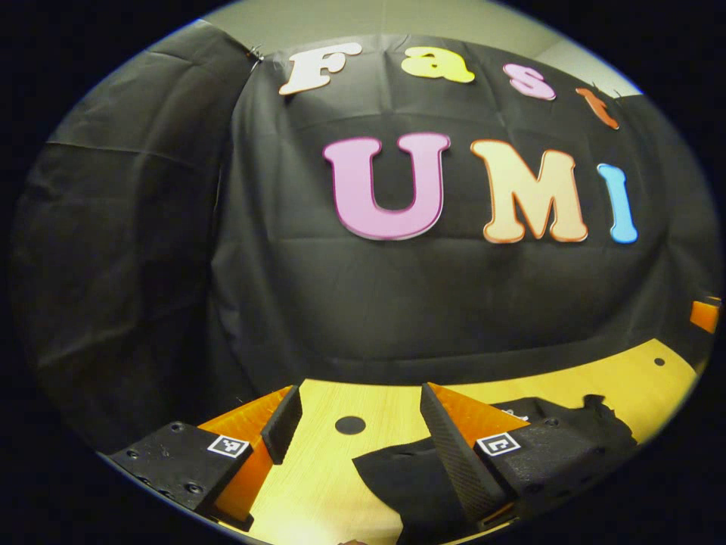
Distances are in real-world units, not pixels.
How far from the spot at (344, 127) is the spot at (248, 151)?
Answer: 31.6 centimeters.
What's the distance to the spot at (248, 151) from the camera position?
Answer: 59.5 centimeters.
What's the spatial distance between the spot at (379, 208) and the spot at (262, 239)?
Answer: 33.5 centimeters.
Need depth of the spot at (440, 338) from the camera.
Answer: 55.8 centimeters.
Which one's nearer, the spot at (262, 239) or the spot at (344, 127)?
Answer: The spot at (344, 127).
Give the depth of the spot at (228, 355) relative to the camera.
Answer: 58.7 centimeters.
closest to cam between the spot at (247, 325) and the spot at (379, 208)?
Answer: The spot at (379, 208).
